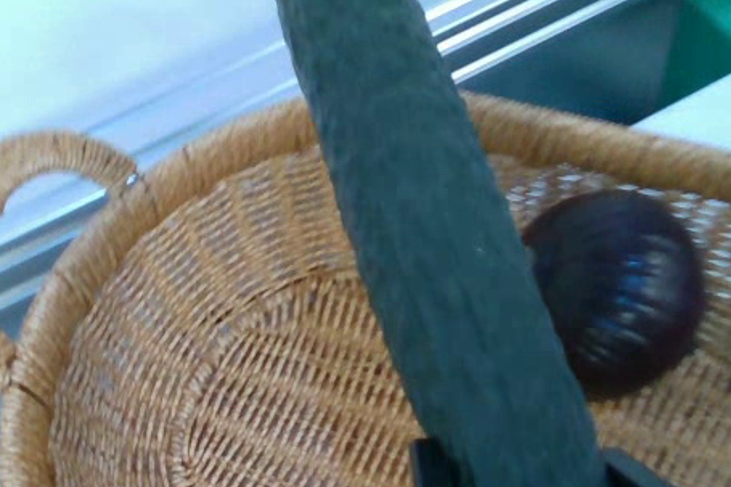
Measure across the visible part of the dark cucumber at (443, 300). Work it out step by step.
Physical size ~ 2.9 cm
Endpoints: (381, 324), (530, 268)
Size in the image = sqrt((530 - 381)**2 + (324 - 268)**2) = 159 px
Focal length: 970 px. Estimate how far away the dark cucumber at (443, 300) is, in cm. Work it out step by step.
Depth = focal length * physical size / size in the image = 970 * 2.9 / 159 = 17.7 cm
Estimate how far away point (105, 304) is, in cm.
40.4
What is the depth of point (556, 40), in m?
0.605
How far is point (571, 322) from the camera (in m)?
0.354
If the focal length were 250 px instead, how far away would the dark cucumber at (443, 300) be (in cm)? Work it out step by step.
Depth = focal length * physical size / size in the image = 250 * 2.9 / 159 = 4.6 cm
